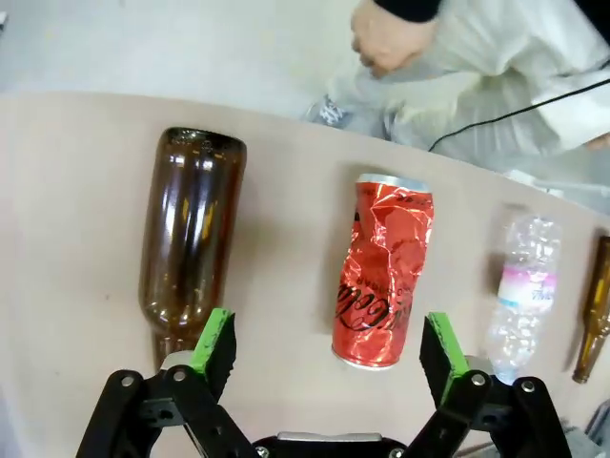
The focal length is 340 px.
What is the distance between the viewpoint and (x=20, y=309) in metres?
0.168

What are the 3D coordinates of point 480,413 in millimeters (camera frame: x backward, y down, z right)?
(-89, 52, 52)

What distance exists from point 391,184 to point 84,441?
0.178 meters

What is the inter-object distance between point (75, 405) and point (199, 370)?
6.82 inches

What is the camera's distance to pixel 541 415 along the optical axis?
74 millimetres

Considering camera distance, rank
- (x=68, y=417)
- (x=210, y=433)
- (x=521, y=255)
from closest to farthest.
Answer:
(x=210, y=433)
(x=68, y=417)
(x=521, y=255)

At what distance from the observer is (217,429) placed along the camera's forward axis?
7.6cm

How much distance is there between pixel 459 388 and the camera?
0.090 meters

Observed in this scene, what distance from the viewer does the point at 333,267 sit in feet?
0.710

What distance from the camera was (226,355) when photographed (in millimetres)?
127

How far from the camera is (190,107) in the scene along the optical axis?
7.39 inches

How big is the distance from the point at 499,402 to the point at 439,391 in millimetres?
25

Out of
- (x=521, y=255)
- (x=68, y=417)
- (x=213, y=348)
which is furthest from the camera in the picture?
(x=521, y=255)

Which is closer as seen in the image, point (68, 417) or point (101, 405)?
point (101, 405)

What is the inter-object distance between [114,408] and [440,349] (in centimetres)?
10.7

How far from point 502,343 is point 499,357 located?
0.013m

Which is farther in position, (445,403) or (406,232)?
(406,232)

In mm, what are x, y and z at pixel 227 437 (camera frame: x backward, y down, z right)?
(-73, 46, -20)

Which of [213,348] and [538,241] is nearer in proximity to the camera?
[213,348]

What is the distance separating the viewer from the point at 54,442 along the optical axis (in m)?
0.181

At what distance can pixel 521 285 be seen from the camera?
235mm

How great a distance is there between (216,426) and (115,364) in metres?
0.160

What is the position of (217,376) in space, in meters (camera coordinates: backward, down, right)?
(-0.113, 0.046, -0.033)
